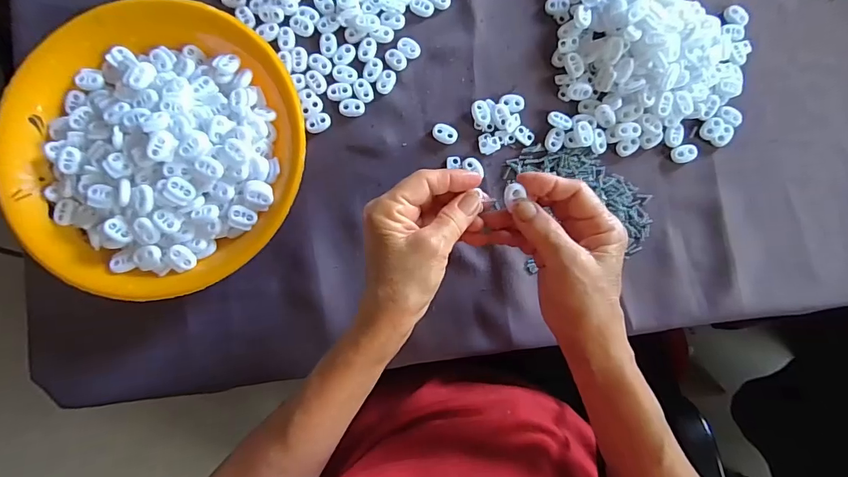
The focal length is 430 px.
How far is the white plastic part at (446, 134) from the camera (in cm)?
38.7
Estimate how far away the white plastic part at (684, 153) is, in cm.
38.6
